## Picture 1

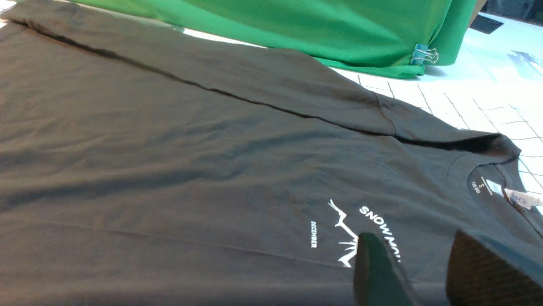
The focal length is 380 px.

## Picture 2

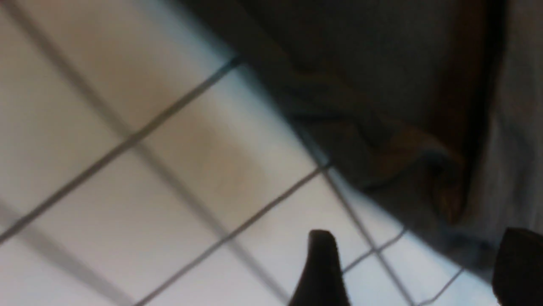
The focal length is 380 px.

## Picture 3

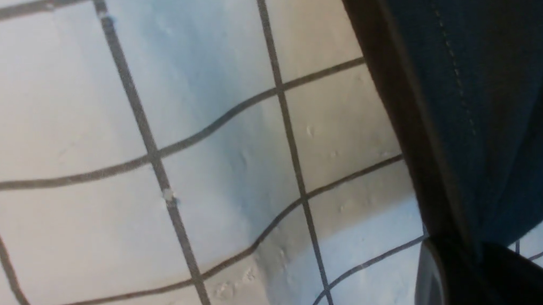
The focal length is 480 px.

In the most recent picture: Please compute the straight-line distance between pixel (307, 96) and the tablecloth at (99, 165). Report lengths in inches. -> The distance of pixel (307, 96) from the tablecloth at (99, 165) is about 2.6 in.
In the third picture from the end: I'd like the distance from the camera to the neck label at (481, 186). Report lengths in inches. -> The distance between the camera and the neck label at (481, 186) comes out to 16.3 in.
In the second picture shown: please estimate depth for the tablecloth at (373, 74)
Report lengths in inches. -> The camera sees the tablecloth at (373, 74) at a depth of 5.2 in.
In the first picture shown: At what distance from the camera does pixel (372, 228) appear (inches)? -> Looking through the camera, pixel (372, 228) is about 13.3 in away.
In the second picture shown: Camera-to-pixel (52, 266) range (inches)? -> The distance from the camera to pixel (52, 266) is 5.2 in.
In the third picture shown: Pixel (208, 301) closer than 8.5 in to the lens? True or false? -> true
